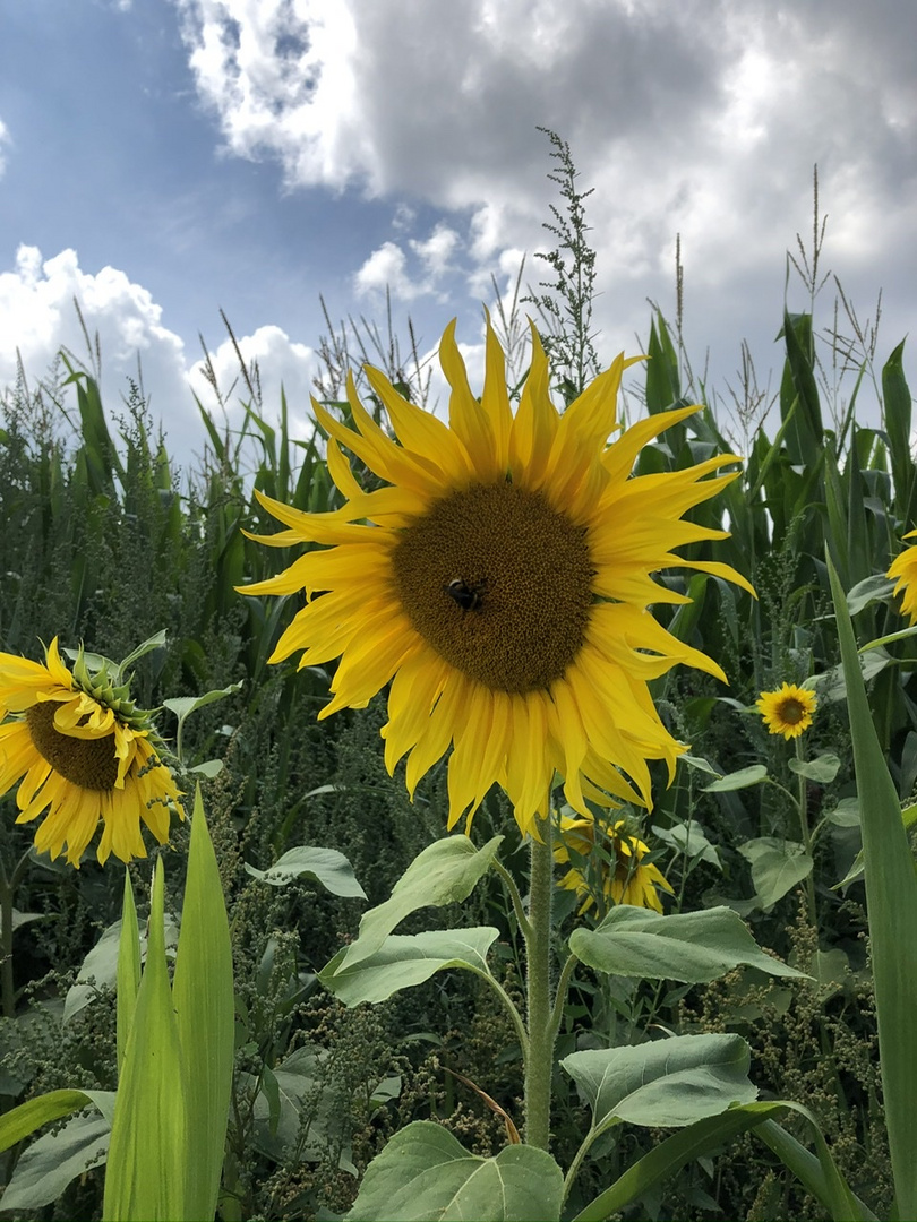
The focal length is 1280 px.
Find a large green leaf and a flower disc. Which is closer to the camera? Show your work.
Large green leaf: at (673, 946), depth: about 56.0 cm
Flower disc: at (499, 585), depth: about 62.5 cm
Depths: 56.0 < 62.5
Closer to the camera: large green leaf
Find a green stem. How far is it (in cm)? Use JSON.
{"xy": [540, 991], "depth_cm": 60.2}
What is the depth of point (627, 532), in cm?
58.9
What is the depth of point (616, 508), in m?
0.593
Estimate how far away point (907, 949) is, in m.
0.506
